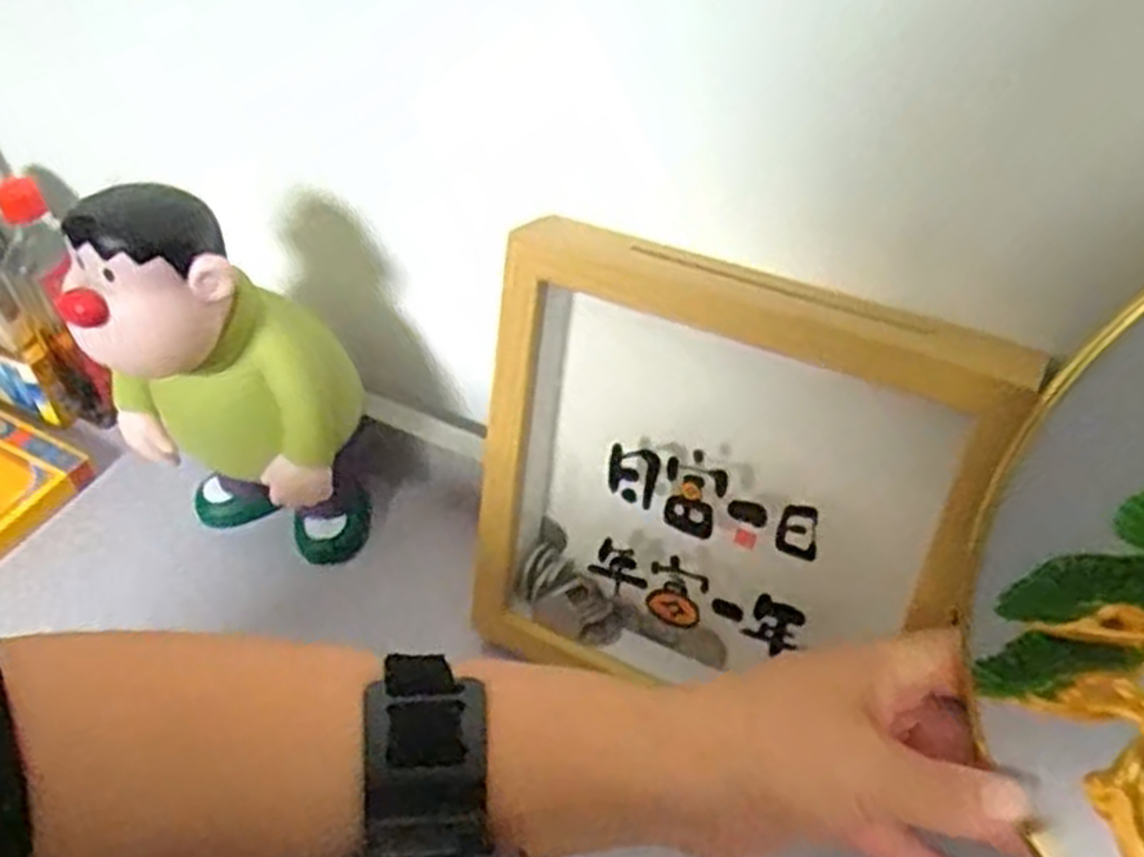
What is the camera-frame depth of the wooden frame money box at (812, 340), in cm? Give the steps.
Edges: (488, 425), (972, 559)
Physical span parallel to the image plane ≈ 19.7 cm
Apparent span = sqrt((972 - 488)^2 + (559 - 425)^2) = 502 px
Focal length ≈ 1020 px
Depth = focal length * physical span / apparent span = 1020 * 19.7 / 502 = 40.0 cm
